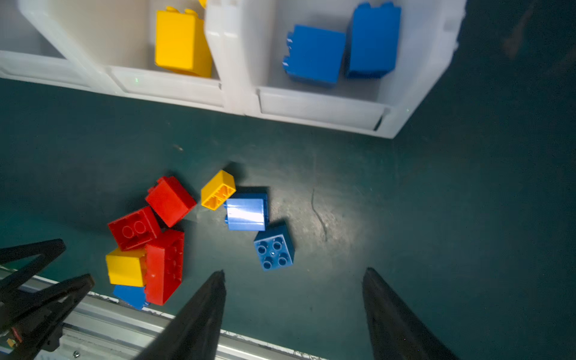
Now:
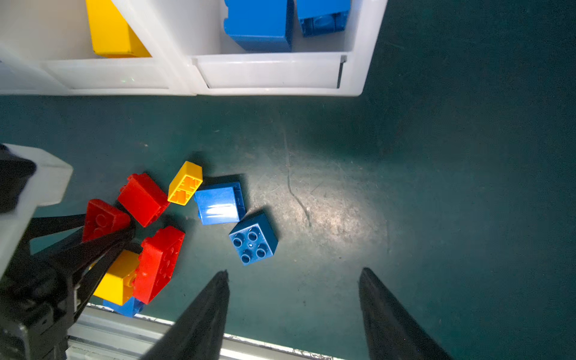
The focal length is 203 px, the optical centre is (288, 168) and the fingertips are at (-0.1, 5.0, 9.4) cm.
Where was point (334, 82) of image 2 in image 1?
[372, 125]
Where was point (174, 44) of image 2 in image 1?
[246, 75]
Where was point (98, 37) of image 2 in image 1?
[163, 51]
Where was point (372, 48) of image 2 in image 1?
[414, 108]
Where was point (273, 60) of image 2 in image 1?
[327, 101]
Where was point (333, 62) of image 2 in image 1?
[377, 111]
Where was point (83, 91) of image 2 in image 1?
[136, 95]
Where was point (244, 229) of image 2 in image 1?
[269, 238]
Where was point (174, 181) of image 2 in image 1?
[207, 187]
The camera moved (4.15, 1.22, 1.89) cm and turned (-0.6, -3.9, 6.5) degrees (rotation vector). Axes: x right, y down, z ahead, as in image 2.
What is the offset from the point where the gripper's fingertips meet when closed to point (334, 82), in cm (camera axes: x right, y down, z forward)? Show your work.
In image 1: (372, 125)
Lens distortion: small
With the camera's turn undone = (372, 125) rotated by (0.6, 3.9, -6.5) degrees = (383, 111)
Disparity in x = 383 - 334 = 49 px
Pixels from centre = 383 - 288 = 95 px
Depth = (focal length * move right - pixels from centre * move ahead) / disparity = (203 * 4.15 - 95 * 1.89) / 49 = (842.45 - 179.55) / 49 = 662.9 / 49 = 13.5 cm
Right of the camera ≈ 3.0 cm
Down from the camera ≈ -5.3 cm
From the fingertips = (right, down, depth) - fingertips = (3.0, -5.3, 13.5) - (-0.1, 5.0, 9.4) = (3.1, -10.3, 4.1) cm
Between the fingers? no
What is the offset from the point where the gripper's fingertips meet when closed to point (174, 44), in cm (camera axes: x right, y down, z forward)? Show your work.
In image 1: (246, 75)
Lens distortion: small
With the camera's turn undone = (246, 75) rotated by (0.6, 3.9, -6.5) degrees = (250, 78)
Disparity in x = 250 - 174 = 76 px
Pixels from centre = 250 - 288 = -38 px
Depth = (focal length * move right - pixels from centre * move ahead) / disparity = (203 * 4.15 - (-38) * 1.89) / 76 = (842.45 - (-71.82)) / 76 = 914.27 / 76 = 12.0 cm
Right of the camera ≈ -6.8 cm
Down from the camera ≈ -6.9 cm
From the fingertips = (right, down, depth) - fingertips = (-6.8, -6.9, 12.0) - (-0.1, 5.0, 9.4) = (-6.7, -11.9, 2.6) cm
Between the fingers? no
